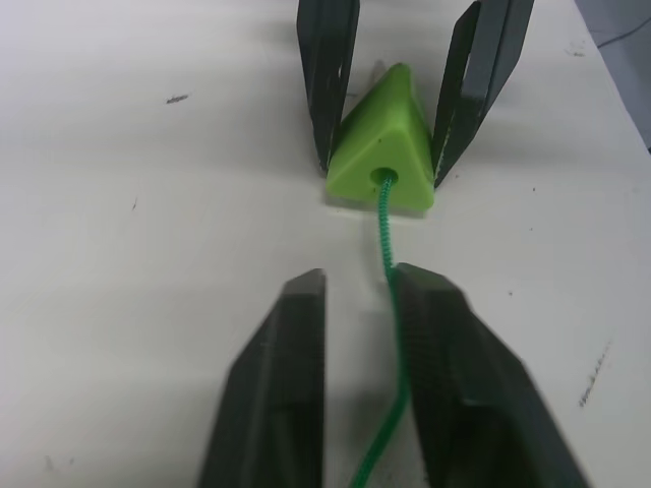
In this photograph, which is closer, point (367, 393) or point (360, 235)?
point (367, 393)

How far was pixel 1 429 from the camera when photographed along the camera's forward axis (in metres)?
0.09

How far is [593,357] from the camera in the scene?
98mm

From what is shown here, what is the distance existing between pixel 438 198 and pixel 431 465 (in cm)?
7.5

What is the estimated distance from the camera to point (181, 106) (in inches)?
5.38

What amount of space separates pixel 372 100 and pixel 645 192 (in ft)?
0.30

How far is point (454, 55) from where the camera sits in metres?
0.11

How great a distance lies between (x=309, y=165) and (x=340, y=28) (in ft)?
0.13

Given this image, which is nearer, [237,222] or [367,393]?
[367,393]

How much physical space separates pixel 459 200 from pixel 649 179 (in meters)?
0.06

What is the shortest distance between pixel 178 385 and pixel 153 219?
4.8 cm

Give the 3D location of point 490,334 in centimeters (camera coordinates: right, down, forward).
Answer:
(3.0, 1.7, 7.2)

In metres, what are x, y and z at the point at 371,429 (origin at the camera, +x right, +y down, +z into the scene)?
(0.010, 0.041, 0.086)

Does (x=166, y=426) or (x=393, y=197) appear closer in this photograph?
(x=166, y=426)

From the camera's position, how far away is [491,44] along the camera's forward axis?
0.336 feet

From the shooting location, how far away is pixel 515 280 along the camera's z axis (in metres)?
0.11

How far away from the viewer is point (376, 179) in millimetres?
108

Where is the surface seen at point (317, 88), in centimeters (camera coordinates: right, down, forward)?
(-0.2, -4.1, 10.8)

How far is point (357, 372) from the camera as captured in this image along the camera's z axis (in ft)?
0.30

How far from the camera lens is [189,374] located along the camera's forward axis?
9.2 cm
